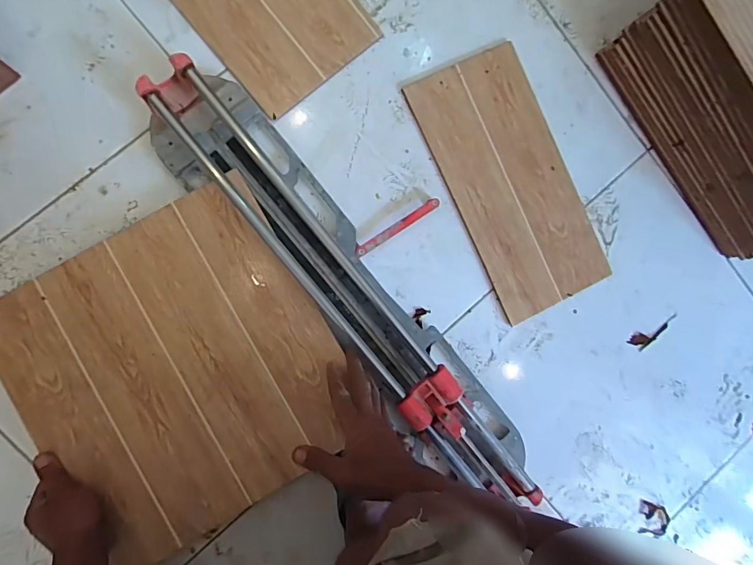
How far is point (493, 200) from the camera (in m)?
0.648
